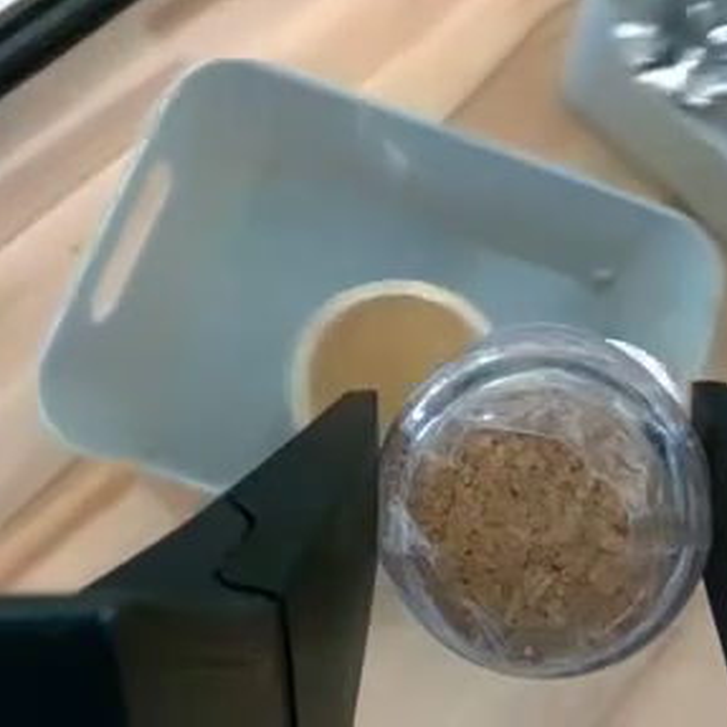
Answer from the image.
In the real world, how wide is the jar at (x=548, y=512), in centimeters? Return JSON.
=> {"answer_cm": 3.6}
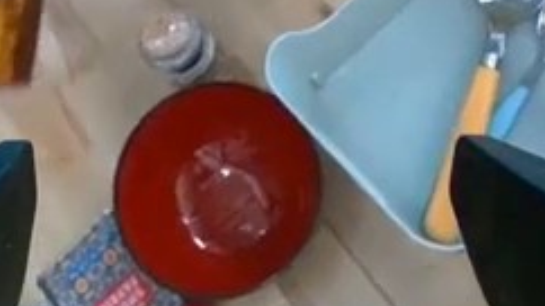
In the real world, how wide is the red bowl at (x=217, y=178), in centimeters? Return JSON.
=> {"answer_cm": 10.9}
